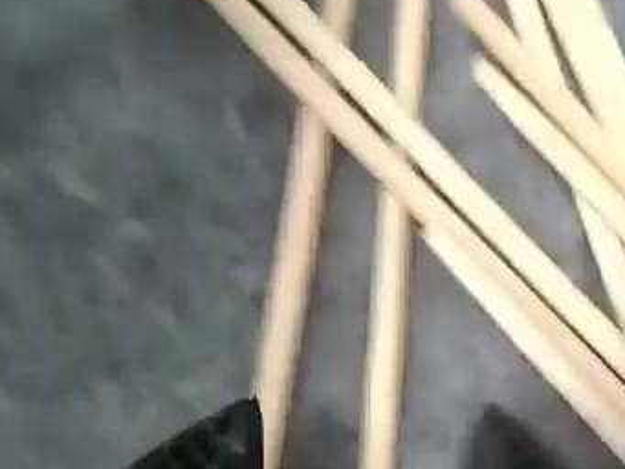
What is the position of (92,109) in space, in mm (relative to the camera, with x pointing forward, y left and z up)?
(159, 42, 24)

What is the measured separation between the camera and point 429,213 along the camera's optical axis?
6.31 inches

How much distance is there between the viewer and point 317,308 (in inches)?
6.25

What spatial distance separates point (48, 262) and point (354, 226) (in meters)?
0.058

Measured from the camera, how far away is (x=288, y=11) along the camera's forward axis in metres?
0.162

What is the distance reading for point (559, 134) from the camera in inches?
6.57

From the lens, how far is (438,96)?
16.8 centimetres

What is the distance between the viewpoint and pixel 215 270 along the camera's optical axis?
6.20 inches

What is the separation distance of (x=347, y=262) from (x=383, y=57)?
42 millimetres

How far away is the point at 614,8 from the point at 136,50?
9.7cm

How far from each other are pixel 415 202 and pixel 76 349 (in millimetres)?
69

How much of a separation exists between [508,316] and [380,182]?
0.117 feet

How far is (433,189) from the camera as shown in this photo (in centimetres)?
16.3

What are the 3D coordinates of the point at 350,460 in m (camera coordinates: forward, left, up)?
(0.155, -0.007, -0.043)

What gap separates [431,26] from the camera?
0.557 feet

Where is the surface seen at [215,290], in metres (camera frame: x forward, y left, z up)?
(0.157, 0.018, -0.011)

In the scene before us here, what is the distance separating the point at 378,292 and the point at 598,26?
0.231 ft

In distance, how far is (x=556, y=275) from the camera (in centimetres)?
16.2
